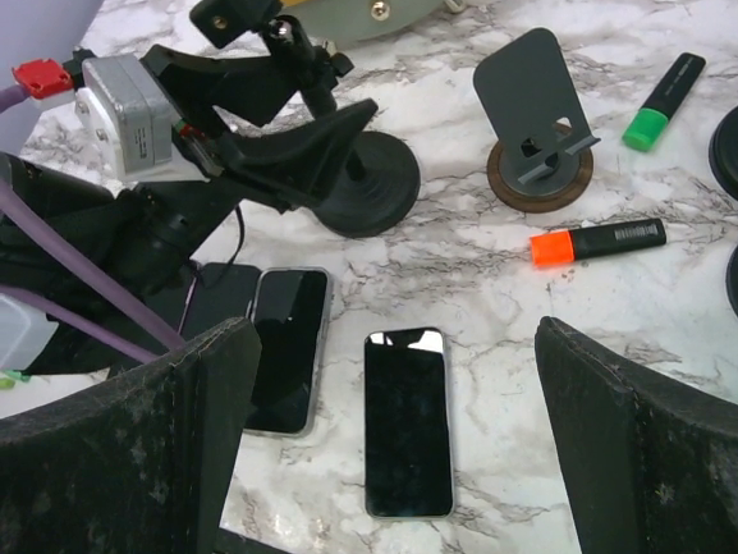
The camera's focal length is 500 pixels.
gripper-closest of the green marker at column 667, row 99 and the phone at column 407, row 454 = phone
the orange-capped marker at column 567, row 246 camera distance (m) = 0.408
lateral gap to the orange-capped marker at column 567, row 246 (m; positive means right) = 0.132
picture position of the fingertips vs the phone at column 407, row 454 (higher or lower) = higher
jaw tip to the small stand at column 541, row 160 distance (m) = 0.288
